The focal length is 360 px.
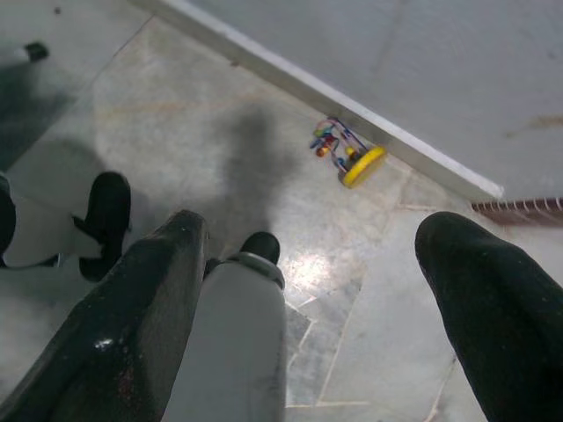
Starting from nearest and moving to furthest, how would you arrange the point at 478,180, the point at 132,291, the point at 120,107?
the point at 132,291 → the point at 478,180 → the point at 120,107

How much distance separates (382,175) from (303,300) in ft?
0.859

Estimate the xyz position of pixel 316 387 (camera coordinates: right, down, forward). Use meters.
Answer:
(0.062, 0.313, 0.622)

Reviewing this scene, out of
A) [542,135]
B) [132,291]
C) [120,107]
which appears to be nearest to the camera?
[132,291]

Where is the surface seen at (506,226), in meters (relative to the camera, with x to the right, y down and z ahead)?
(0.396, 0.033, 0.624)

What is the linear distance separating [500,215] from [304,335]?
386mm

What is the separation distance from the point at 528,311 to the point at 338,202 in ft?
1.903

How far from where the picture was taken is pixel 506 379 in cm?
6.6

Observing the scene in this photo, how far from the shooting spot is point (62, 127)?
2.123 feet

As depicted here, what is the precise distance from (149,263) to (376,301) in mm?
614

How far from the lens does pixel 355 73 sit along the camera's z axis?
18.75 inches

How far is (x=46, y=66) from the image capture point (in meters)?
0.652

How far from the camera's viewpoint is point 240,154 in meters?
0.641

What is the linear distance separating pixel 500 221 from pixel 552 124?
294 mm

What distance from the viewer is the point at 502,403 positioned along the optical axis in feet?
0.221

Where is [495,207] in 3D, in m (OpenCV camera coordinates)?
(0.346, -0.001, 0.572)

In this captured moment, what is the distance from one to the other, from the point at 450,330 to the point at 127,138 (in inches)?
26.08

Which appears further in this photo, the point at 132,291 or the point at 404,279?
the point at 404,279

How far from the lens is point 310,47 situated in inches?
18.82

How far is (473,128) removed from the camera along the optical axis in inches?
17.43

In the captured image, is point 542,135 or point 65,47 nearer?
point 542,135

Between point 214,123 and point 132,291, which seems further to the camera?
point 214,123

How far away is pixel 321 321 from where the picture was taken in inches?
24.72
